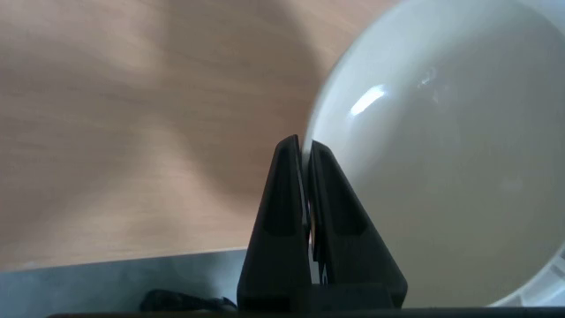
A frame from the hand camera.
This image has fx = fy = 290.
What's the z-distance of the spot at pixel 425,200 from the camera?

17.0 cm

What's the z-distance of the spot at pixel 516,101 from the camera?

15.3 cm

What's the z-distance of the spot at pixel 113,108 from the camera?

12.6 cm

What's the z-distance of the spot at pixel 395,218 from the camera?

16.8 cm

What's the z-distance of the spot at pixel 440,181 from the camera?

17.0 cm

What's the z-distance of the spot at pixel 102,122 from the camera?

12.2 cm

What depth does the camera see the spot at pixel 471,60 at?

15.0 cm

